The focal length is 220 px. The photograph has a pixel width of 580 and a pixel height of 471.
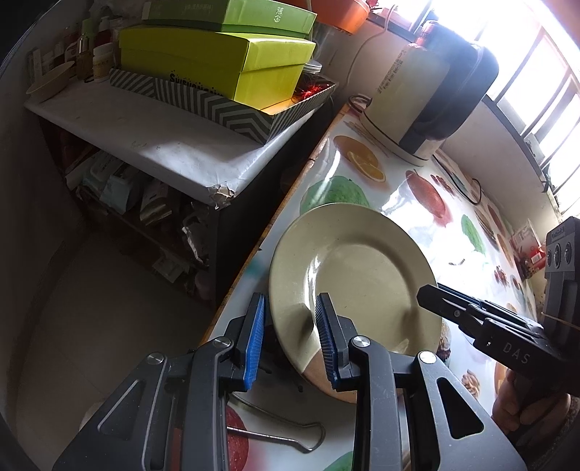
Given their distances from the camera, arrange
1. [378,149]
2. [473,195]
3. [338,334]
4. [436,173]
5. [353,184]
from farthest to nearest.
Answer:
1. [473,195]
2. [436,173]
3. [378,149]
4. [353,184]
5. [338,334]

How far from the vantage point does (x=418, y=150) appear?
27.9 cm

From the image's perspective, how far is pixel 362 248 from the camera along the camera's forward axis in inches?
6.34

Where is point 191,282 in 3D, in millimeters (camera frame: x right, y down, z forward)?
(-313, 126, 666)

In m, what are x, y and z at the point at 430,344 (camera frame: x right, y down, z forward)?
(0.108, 0.077, 0.132)

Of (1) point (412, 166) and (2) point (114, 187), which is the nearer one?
(1) point (412, 166)

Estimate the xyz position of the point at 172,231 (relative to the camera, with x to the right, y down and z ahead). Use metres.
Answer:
(-0.233, -0.024, 0.404)

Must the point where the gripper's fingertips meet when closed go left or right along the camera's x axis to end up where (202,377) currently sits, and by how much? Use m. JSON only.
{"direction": "left", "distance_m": 0.027}

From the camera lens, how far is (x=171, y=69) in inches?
6.84

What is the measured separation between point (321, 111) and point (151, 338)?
76.9cm

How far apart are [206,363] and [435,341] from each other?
16.1 cm

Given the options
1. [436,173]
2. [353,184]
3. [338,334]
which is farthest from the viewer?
[436,173]

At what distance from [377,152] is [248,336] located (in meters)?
0.290

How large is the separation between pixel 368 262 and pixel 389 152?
222 millimetres

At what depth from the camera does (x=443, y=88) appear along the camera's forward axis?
182 mm

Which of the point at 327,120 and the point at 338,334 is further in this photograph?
the point at 327,120

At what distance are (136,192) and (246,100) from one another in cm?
33.2

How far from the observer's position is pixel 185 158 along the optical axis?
172 millimetres

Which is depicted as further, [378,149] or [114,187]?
[114,187]

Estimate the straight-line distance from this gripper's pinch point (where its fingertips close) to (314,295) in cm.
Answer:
1.6

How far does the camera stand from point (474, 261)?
242 mm

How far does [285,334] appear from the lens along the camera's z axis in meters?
0.109

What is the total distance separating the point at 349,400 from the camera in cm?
9.6

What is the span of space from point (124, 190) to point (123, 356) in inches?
20.67

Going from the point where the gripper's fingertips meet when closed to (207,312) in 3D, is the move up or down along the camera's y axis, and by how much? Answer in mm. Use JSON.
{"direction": "down", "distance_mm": 188}

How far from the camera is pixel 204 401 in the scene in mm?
48

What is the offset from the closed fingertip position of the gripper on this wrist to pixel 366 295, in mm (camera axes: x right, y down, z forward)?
(54, 1, 15)
